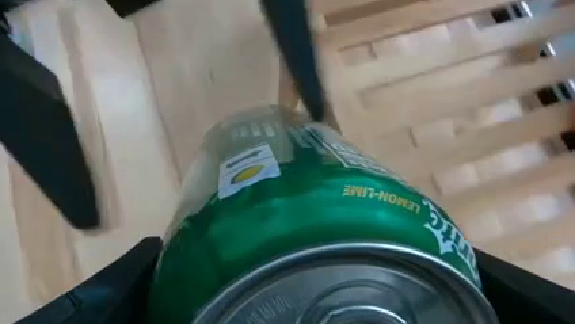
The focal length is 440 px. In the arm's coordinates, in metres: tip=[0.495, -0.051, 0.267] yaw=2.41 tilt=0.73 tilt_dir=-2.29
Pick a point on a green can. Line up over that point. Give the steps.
Green can: pixel (319, 259)
Spot straight below the gripper: (319, 261)
Gap right in the image ≈ -0.003 m
Gap up in the image ≈ -0.010 m
Image right, in the arm's axes = (cos(yaw), sin(yaw)) = (cos(2.41), sin(2.41)) = (-0.744, 0.668)
Image up, in the arm's axes = (-sin(yaw), cos(yaw)) = (-0.668, -0.744)
Move = gap right * image right + gap up * image up = -0.003 * (-0.744, 0.668) + (-0.010) * (-0.668, -0.744) = (0.009, 0.005) m
New position = tip + move = (0.495, -0.051) + (0.009, 0.005) = (0.504, -0.046) m
Distance to move = sqrt(0.009^2 + 0.005^2) = 0.010 m
Lined up before the move (within 0.02 m)? 0.010 < 0.02, so yes
